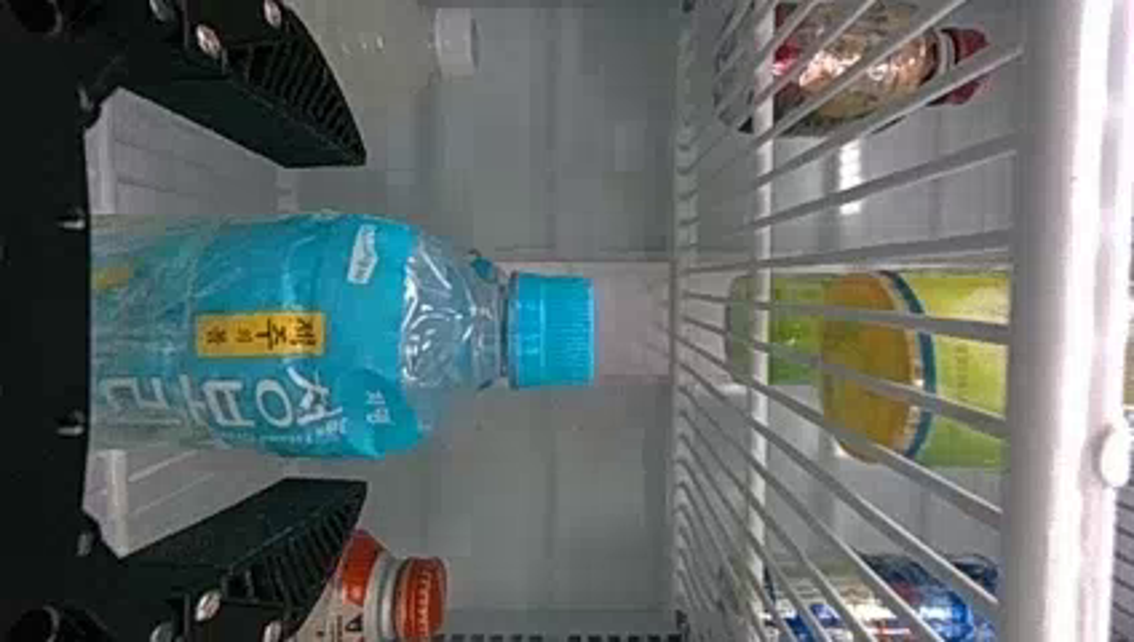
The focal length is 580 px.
Find the true width of the yellow label near x=260, y=333. Report lengths in cm. Just the number.
Answer: 1
If you measured the yellow label near x=260, y=333 with a tape, what would you get along its longest side? Report lengths in cm. Just the number.
Answer: 3
Depth estimate for the yellow label near x=260, y=333, please. Report lengths in cm. Just the number.
Answer: 13
From the camera, how far is the blue-capped bottle near x=354, y=322? Report lengths in cm. Just the number.
Answer: 13
